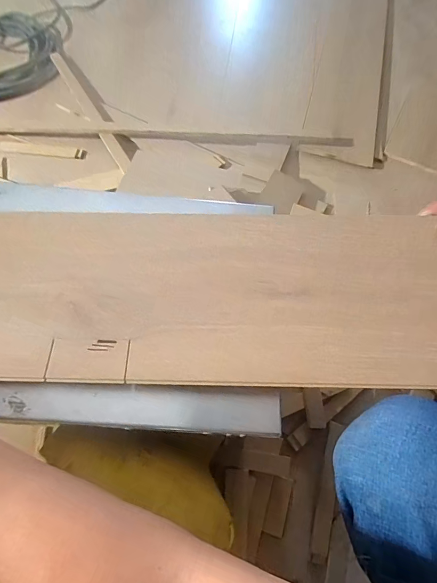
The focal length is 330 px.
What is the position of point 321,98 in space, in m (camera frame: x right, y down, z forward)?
(0.387, -0.722, 1.232)

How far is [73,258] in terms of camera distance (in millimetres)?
376

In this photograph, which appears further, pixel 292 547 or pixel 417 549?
pixel 292 547

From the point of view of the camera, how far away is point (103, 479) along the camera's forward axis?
0.33m

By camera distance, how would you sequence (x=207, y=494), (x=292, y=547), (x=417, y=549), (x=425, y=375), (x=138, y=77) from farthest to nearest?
(x=138, y=77) → (x=292, y=547) → (x=207, y=494) → (x=425, y=375) → (x=417, y=549)

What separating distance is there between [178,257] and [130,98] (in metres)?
0.88

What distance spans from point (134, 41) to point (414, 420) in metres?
1.24

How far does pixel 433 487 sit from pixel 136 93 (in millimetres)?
1134

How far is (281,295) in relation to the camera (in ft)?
1.16

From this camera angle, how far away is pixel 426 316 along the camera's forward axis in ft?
1.12

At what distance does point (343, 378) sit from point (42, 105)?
1.06 metres

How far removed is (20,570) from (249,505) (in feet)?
1.28

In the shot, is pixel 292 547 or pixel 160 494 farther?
pixel 292 547

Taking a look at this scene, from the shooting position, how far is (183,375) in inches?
12.46

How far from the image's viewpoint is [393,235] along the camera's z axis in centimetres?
38.3

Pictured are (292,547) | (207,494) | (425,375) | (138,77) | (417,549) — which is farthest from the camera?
(138,77)

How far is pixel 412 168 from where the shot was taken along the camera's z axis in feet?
2.94

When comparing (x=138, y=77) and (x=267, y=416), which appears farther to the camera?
(x=138, y=77)

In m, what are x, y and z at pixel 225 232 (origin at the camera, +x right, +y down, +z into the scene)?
(0.008, -0.070, 0.386)

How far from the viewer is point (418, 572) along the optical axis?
0.825ft

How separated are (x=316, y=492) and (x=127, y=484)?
34.7 centimetres

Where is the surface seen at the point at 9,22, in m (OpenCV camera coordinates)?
(-0.671, -0.862, 1.054)

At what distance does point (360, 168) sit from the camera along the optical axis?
87.7 cm
